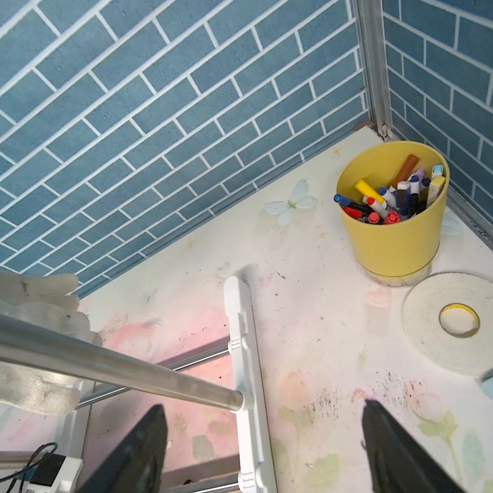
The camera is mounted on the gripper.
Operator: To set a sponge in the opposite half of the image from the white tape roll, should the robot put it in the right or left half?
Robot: left
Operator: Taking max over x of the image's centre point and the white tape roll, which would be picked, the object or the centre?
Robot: the object
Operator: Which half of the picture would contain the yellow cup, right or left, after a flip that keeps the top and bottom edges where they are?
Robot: left
